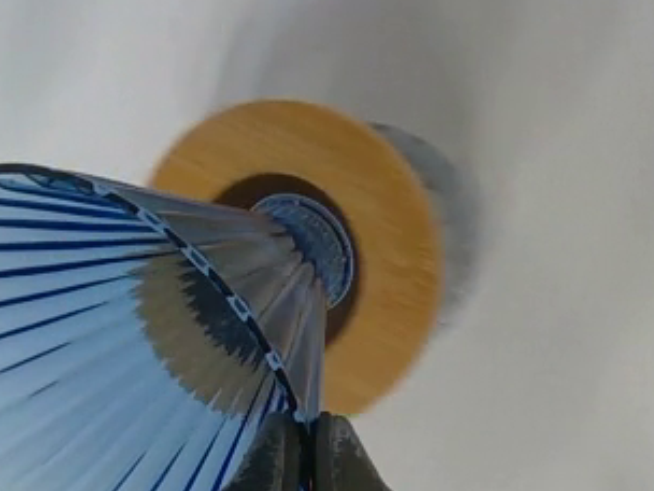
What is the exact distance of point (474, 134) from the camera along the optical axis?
15.20 inches

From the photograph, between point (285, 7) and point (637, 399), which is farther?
point (285, 7)

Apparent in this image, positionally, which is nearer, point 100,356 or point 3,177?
point 3,177

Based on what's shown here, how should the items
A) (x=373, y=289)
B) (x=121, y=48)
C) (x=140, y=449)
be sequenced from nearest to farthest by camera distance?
(x=140, y=449)
(x=373, y=289)
(x=121, y=48)

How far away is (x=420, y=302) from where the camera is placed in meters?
0.292

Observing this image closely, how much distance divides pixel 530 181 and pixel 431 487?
0.150 metres

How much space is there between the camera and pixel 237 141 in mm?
314

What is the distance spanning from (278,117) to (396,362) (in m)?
0.097

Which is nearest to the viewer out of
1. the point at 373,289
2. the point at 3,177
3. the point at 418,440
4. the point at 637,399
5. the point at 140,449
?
the point at 3,177

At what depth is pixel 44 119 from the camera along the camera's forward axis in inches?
18.52

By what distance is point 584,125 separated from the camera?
36.9 centimetres

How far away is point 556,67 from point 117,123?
0.741 feet

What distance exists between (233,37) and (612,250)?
208 mm

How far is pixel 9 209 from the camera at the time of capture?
17.4cm

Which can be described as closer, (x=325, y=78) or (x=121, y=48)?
(x=325, y=78)

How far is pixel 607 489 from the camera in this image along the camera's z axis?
14.44 inches

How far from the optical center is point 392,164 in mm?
295

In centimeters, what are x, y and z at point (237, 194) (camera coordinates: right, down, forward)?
(-3.3, -1.8, 31.3)

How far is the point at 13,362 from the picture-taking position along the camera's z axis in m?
0.190

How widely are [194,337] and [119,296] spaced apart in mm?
21

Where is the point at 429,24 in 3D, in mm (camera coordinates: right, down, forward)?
(46, -98, 391)

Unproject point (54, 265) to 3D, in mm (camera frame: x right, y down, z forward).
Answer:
(-62, 5, 190)

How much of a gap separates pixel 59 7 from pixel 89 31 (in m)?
0.023
